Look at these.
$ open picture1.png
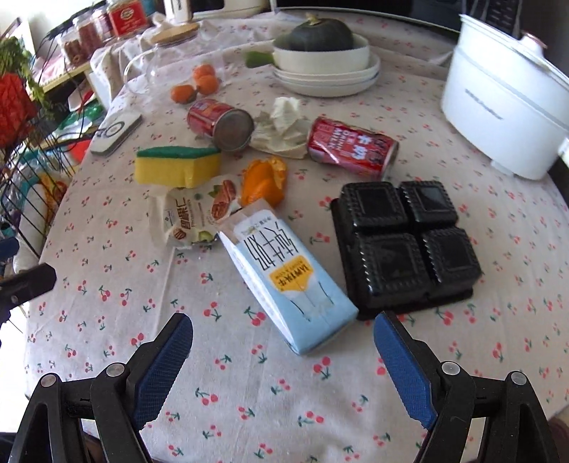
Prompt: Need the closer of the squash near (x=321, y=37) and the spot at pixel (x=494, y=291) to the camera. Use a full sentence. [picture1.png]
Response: For the squash near (x=321, y=37) versus the spot at pixel (x=494, y=291), closer to the camera is the spot at pixel (x=494, y=291).

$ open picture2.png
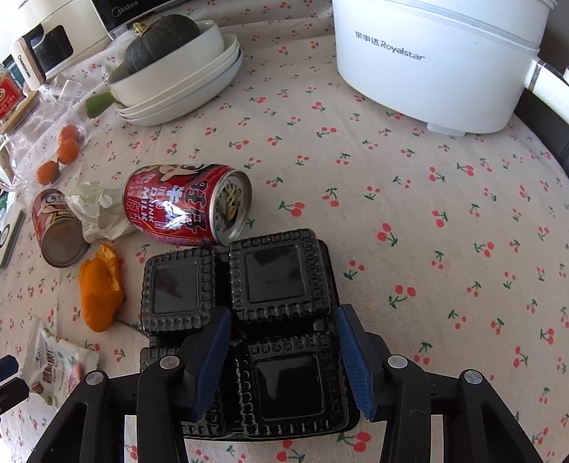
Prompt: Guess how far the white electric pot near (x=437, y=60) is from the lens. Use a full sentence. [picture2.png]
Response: The white electric pot near (x=437, y=60) is at a depth of 12.8 cm.

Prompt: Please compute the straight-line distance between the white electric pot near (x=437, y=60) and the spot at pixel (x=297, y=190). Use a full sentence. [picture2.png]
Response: Between the white electric pot near (x=437, y=60) and the spot at pixel (x=297, y=190), the distance is 15.4 cm.

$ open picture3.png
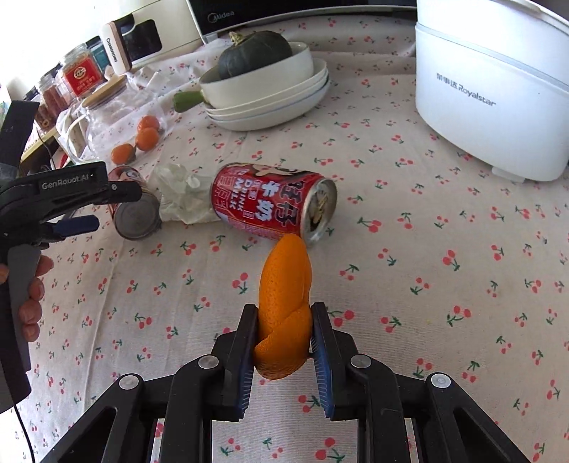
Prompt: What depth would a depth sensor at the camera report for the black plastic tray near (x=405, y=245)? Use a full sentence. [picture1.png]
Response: The camera is separated from the black plastic tray near (x=405, y=245) by 16.7 cm.

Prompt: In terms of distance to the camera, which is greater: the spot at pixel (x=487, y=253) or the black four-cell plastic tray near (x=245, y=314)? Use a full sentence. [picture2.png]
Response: Of the spot at pixel (x=487, y=253) and the black four-cell plastic tray near (x=245, y=314), the one farther from the camera is the spot at pixel (x=487, y=253).

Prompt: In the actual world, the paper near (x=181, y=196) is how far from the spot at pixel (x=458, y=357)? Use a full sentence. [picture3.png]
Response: Measured point to point, the paper near (x=181, y=196) and the spot at pixel (x=458, y=357) are 22.6 cm apart.

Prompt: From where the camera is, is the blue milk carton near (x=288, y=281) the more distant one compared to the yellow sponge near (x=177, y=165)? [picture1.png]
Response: no

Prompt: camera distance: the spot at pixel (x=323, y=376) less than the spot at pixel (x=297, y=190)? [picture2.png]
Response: yes

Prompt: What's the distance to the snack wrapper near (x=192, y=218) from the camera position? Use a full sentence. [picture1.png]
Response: The camera is separated from the snack wrapper near (x=192, y=218) by 22.1 cm.

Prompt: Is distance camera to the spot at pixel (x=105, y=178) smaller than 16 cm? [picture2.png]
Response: no

